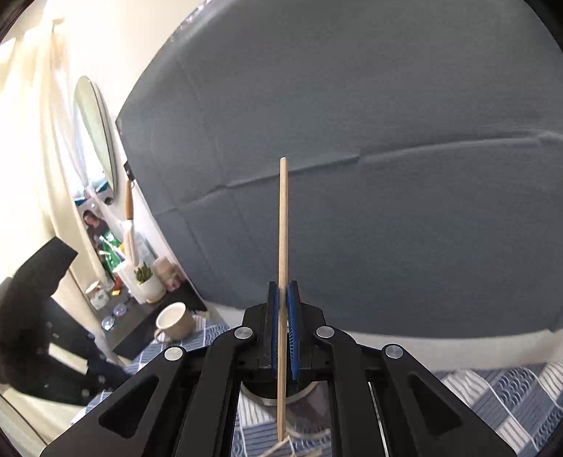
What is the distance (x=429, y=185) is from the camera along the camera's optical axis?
0.189 m

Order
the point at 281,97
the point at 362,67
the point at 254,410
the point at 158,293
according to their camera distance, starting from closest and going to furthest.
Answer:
the point at 362,67 → the point at 281,97 → the point at 254,410 → the point at 158,293

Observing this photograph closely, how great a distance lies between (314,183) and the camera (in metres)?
0.261

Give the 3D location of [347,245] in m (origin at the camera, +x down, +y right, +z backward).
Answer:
(0.021, 0.085, -0.280)

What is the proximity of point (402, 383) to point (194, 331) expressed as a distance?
60.2cm

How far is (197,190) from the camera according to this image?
15.32 inches

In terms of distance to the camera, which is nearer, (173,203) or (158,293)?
(173,203)

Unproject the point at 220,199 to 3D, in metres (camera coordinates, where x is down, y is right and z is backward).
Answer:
(-0.050, -0.103, -0.366)

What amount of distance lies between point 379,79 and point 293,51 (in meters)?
0.096

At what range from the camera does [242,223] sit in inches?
14.40

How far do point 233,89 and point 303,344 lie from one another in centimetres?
29.1

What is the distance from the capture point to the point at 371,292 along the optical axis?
299 mm

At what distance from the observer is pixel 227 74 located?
9.45 inches

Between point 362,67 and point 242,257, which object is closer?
point 362,67

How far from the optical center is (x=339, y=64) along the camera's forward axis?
17.4 cm

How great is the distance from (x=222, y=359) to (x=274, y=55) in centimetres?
27.6

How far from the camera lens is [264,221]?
0.337m

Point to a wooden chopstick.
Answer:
(283,223)
